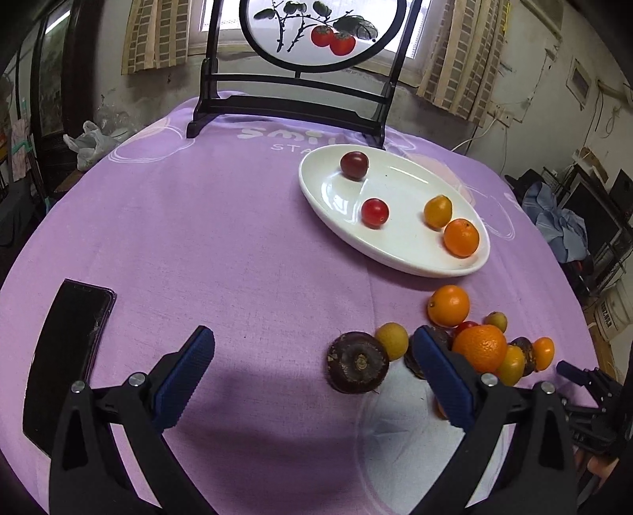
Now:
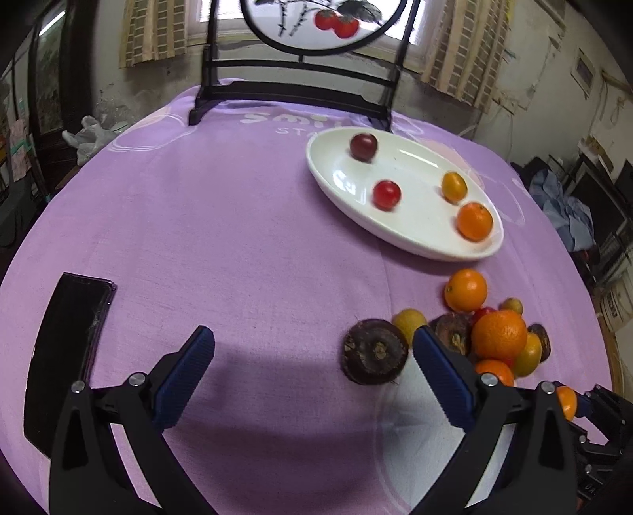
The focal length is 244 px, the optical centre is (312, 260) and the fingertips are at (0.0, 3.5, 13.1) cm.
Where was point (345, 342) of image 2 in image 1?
[329, 353]
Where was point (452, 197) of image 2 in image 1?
[438, 216]
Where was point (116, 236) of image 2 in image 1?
[116, 246]
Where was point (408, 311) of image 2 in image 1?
[390, 325]
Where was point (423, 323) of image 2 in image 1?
[403, 336]
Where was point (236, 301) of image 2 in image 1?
[228, 313]
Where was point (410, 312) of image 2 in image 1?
[391, 326]
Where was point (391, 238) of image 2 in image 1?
[377, 256]
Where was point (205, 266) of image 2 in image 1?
[200, 279]
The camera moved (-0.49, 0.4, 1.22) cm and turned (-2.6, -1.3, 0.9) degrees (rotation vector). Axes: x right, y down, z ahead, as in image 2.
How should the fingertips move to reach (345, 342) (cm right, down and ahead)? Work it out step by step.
Same point in image 1: (329, 353)
Lens distortion: small
Without the rotation = (329, 353) rotated by (2.6, 1.3, -0.9) degrees = (336, 340)
Parallax in x = 336 − 345 = -9 px, too small to triangulate
Estimated depth ≈ 14.3 cm
Right of the camera ≈ 2.0 cm
Down from the camera ≈ 5.0 cm
Offset = (right, down, depth) − fingertips = (2.0, 5.0, 14.3) − (0.0, 3.5, 13.1) = (2.0, 1.5, 1.2) cm
Would the fingertips close on that exact spot? maybe
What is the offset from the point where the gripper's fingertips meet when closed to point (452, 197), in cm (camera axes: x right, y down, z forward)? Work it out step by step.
Same point in image 1: (438, 216)
Lens distortion: too large to triangulate
Estimated depth ≈ 26.9 cm
Right of the camera ≈ 18.0 cm
Down from the camera ≈ -8.2 cm
Offset = (right, down, depth) − fingertips = (18.0, -8.2, 26.9) − (0.0, 3.5, 13.1) = (18.0, -11.7, 13.8) cm
Would the fingertips close on that exact spot? no
